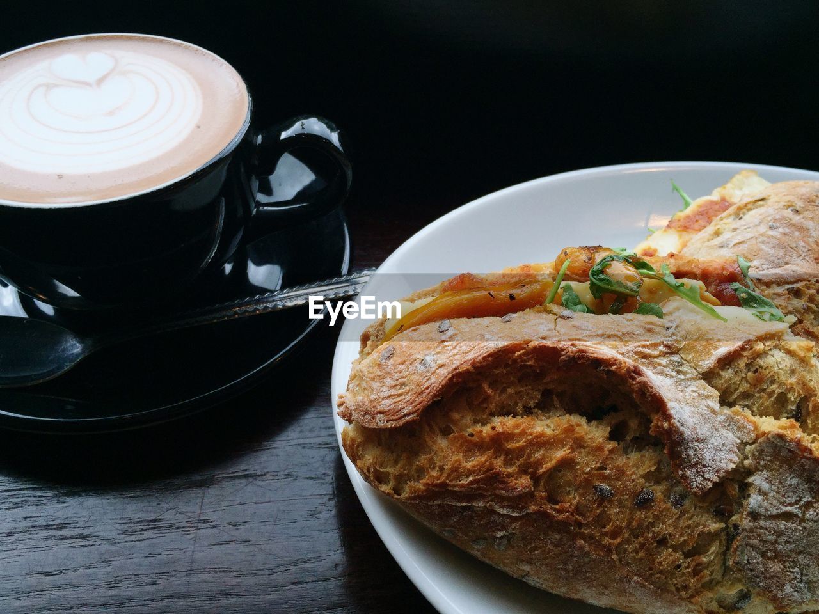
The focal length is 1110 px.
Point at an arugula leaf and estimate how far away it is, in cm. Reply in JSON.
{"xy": [686, 291], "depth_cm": 31.3}
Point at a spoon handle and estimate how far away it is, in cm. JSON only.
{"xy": [254, 306], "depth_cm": 36.2}
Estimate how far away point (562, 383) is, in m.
0.302
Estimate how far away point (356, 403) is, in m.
0.308
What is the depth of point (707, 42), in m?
0.490
